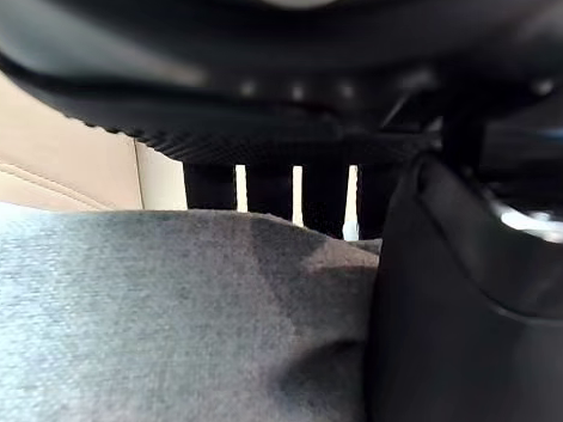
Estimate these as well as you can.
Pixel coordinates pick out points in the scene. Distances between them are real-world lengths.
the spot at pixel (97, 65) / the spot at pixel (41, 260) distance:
3.7 centimetres
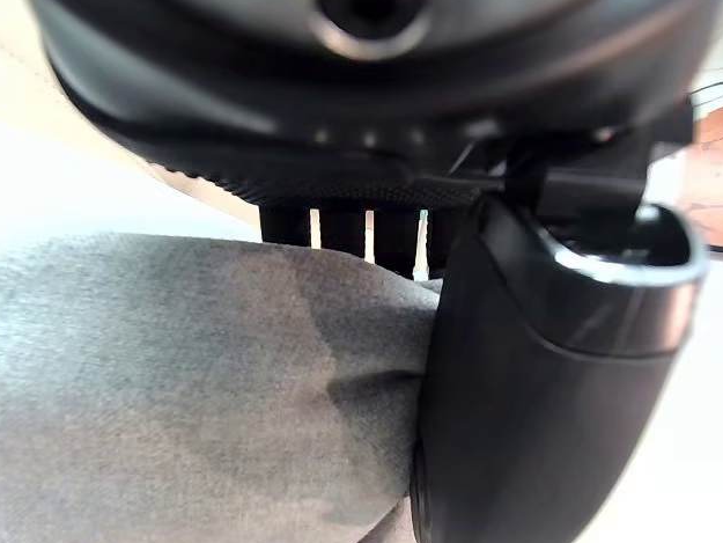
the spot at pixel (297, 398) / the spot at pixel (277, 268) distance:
2.6 centimetres
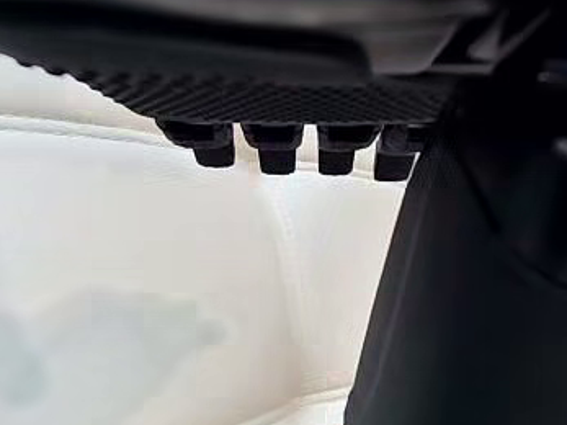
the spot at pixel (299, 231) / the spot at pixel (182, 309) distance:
12.2 centimetres
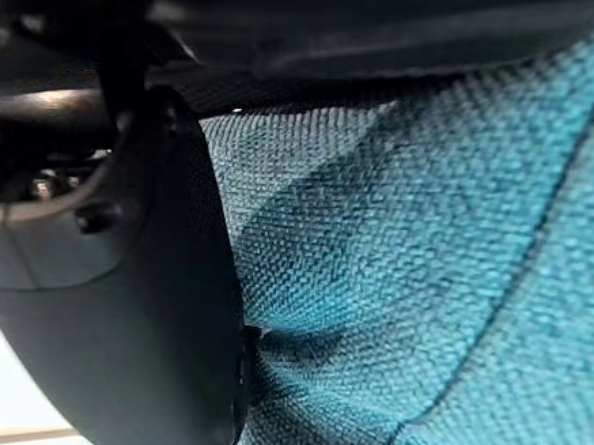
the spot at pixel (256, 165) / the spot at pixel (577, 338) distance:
5.7 centimetres
